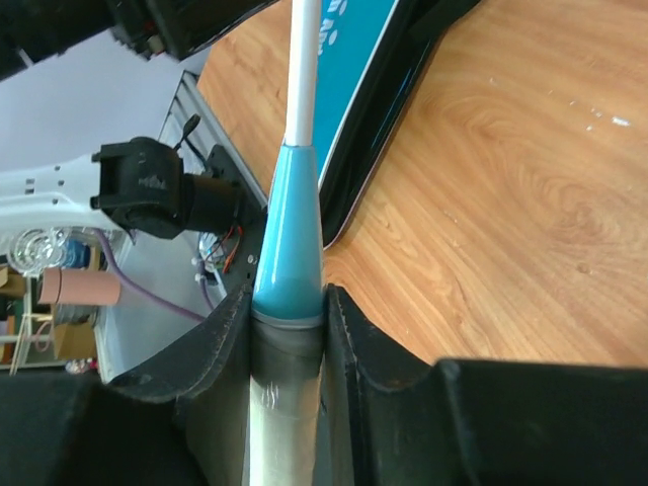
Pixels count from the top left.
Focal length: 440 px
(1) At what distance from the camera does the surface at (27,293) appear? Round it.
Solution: Maybe 380 cm.
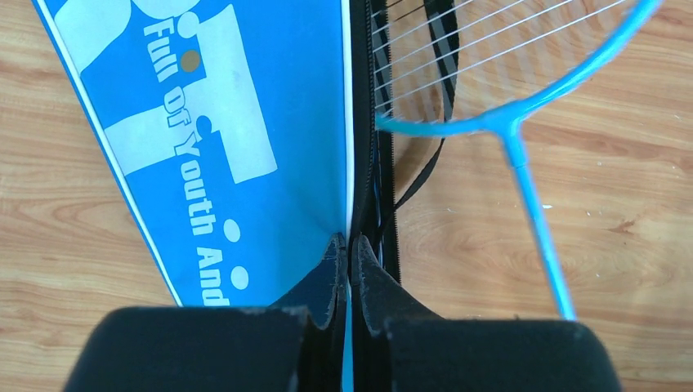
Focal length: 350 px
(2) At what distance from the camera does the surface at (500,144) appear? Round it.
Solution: Maybe 26 cm.
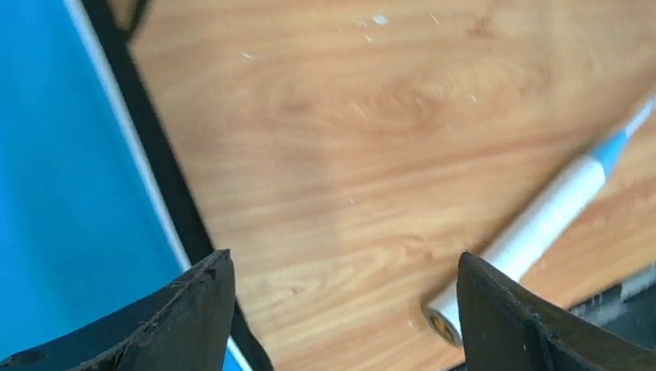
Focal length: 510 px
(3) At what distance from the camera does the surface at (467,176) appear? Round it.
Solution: Maybe 31 cm.
